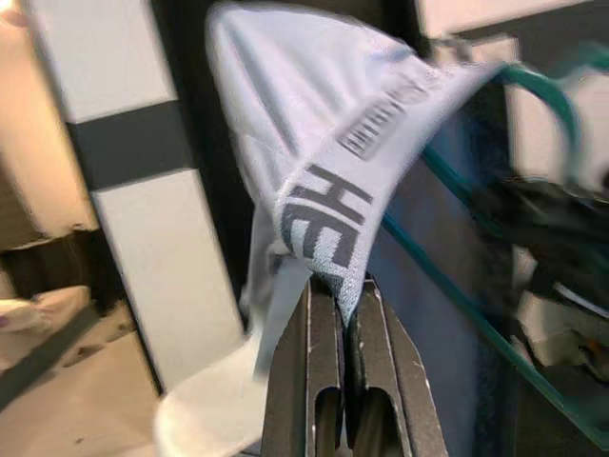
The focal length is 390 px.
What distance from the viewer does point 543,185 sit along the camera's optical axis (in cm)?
15.1

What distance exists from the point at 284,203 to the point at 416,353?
0.05 metres

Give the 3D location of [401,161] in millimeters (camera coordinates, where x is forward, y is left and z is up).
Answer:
(116, -28, 20)

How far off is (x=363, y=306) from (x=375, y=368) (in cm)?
1.5

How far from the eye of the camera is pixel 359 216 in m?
0.10

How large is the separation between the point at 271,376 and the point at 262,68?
0.12 m

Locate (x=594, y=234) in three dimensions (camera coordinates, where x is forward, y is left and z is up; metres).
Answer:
(0.148, -0.111, -0.002)

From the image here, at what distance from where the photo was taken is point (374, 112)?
0.428 ft

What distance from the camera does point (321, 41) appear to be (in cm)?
15.4

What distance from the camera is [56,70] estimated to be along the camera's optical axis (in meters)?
1.03

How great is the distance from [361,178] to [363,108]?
0.116ft

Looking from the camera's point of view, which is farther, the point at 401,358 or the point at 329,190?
the point at 329,190

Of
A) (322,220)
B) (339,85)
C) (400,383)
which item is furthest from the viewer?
(339,85)

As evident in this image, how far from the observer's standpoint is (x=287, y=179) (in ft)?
0.38

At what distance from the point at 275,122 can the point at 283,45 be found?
0.124ft

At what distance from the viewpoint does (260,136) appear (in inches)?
5.59

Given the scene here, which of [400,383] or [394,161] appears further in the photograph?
[394,161]

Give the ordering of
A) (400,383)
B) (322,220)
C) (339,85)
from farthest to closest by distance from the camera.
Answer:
(339,85) → (322,220) → (400,383)

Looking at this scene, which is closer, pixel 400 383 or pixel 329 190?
pixel 400 383

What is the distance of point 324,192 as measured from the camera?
10.5 centimetres

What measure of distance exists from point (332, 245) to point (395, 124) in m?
0.06

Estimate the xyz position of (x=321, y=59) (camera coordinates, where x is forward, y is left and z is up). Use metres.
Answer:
(0.149, -0.005, 0.066)

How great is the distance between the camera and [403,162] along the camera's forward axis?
0.12 metres
